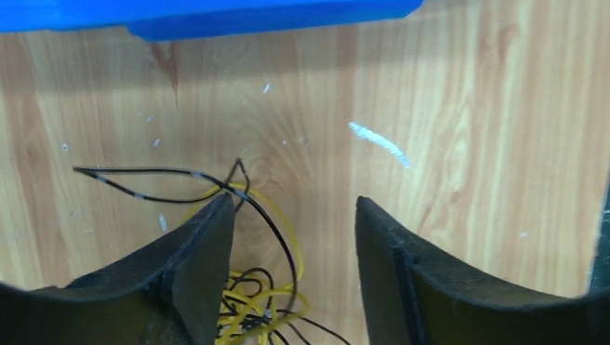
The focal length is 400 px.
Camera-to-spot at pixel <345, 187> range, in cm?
roughly 18.6cm
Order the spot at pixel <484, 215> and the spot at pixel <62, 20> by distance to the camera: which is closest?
the spot at pixel <62, 20>
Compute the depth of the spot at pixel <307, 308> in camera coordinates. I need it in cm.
roughly 20.4cm
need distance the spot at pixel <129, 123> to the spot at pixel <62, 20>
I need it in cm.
roughly 9.3cm
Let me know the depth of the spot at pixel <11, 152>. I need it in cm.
roughly 17.3cm
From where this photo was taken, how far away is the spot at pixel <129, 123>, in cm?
roughly 17.2cm
